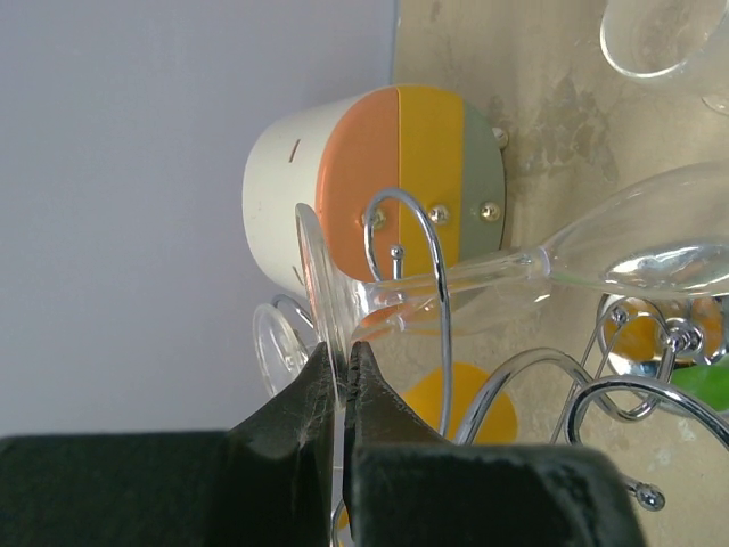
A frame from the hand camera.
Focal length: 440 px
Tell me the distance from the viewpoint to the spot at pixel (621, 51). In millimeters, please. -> Roughly 239 mm.
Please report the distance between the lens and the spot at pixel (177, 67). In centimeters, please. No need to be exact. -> Close to 49 cm.
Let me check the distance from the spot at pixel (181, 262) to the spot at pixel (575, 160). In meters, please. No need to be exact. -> Just about 0.47 m.
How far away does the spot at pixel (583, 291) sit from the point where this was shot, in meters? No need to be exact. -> The depth is 0.45 m.
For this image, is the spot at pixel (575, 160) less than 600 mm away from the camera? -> Yes.
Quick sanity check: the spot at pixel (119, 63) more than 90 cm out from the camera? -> No.
